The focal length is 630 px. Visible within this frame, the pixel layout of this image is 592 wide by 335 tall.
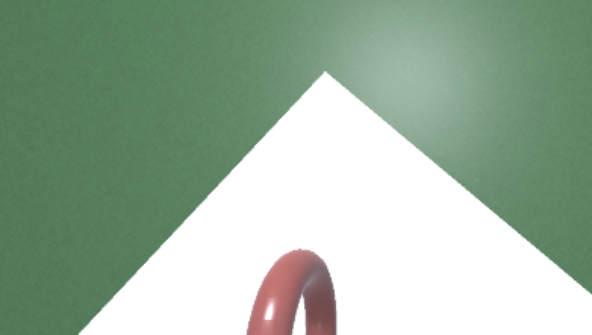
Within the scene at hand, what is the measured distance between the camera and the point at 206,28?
1231 mm

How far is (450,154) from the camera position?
1.086m

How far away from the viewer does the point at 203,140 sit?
1.188m

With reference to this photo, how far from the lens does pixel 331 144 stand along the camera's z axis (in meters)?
0.249

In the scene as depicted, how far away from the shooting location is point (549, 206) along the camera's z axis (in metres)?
1.032

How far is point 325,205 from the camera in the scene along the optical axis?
24.4 cm

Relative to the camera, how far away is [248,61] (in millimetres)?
1200

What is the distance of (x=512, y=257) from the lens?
0.226 metres
